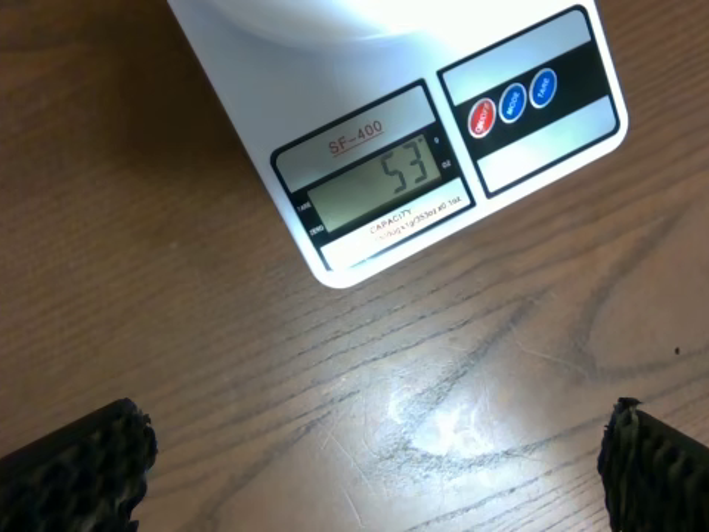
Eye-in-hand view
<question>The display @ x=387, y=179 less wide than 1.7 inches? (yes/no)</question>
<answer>yes</answer>
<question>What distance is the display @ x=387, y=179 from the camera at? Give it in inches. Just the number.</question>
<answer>7.5</answer>
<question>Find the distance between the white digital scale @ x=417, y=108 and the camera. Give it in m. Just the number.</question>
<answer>0.187</answer>
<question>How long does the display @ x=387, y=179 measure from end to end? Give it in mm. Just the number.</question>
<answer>50</answer>
